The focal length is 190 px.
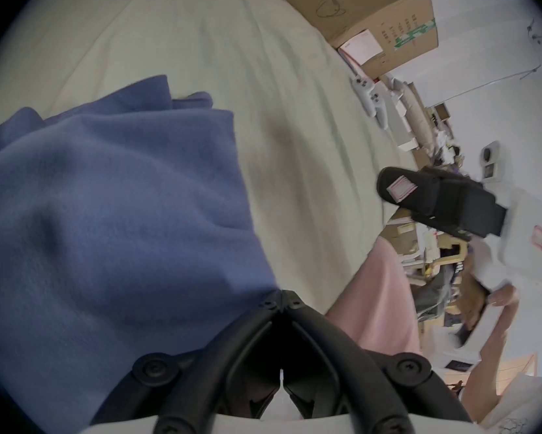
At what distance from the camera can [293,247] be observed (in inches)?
6.16

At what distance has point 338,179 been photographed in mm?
220

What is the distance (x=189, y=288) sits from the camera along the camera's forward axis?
10.0 centimetres

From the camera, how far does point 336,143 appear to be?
240 mm

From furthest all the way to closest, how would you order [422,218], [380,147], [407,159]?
[407,159], [380,147], [422,218]

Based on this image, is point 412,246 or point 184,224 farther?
point 412,246

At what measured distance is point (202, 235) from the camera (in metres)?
0.11

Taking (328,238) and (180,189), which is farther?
(328,238)

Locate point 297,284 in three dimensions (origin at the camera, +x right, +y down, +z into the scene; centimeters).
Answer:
(2.2, 5.8, 15.1)

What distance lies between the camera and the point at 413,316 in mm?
202

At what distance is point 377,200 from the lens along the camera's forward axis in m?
0.29

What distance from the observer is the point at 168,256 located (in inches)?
3.79

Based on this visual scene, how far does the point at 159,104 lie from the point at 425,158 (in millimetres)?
1516

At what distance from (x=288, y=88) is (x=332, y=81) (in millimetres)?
195

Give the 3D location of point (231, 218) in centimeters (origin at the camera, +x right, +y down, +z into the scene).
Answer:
(-2.7, 0.1, 12.7)

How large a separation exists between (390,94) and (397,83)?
570 millimetres

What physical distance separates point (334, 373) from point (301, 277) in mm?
111

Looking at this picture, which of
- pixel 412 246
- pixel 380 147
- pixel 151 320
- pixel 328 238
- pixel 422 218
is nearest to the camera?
pixel 151 320

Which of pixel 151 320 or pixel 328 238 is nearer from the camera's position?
pixel 151 320

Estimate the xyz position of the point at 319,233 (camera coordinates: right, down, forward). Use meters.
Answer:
(0.048, 0.016, 0.180)

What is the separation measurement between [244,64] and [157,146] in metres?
0.15

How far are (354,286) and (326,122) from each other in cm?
23.0

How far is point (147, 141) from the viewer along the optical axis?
0.311 ft
